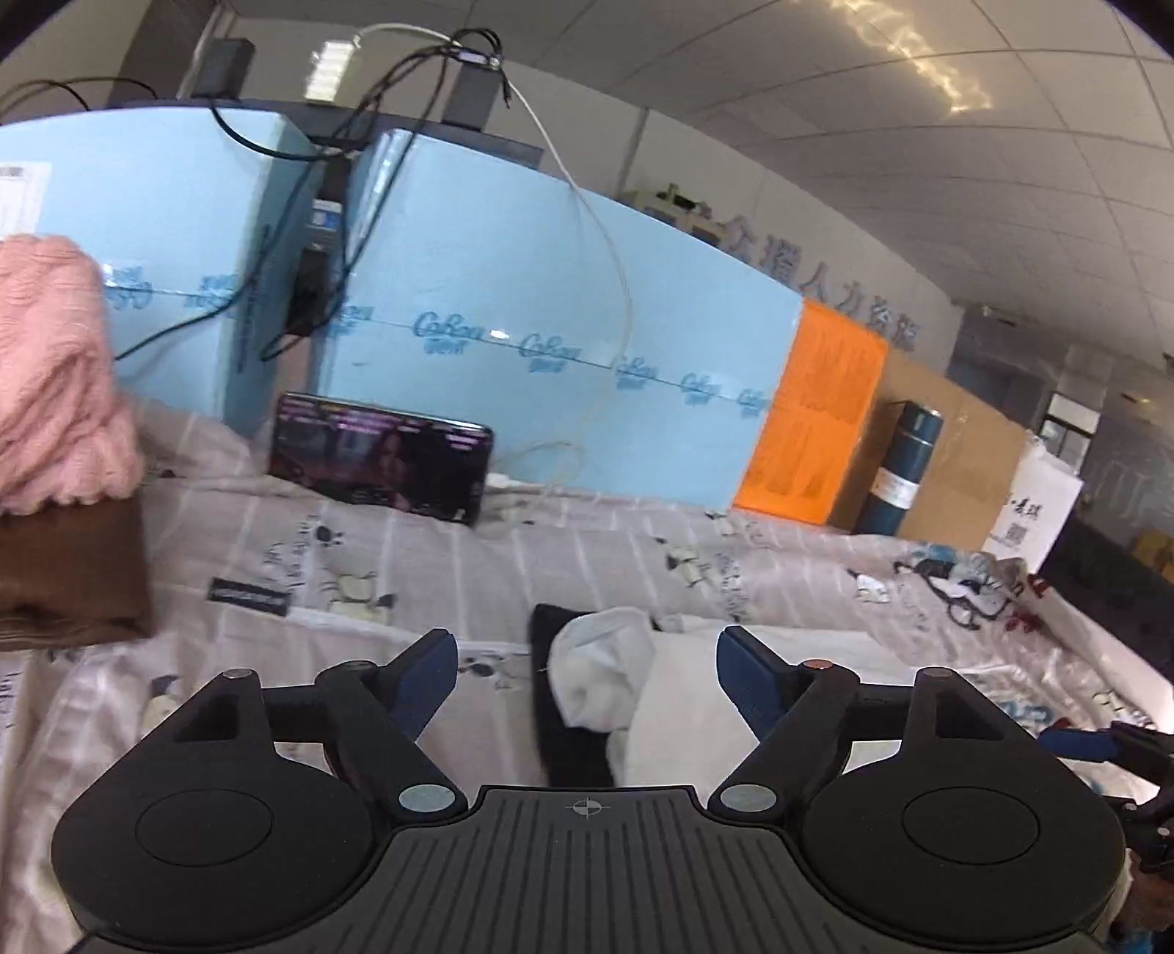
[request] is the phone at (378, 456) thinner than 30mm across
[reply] nope
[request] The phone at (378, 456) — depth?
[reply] 366mm
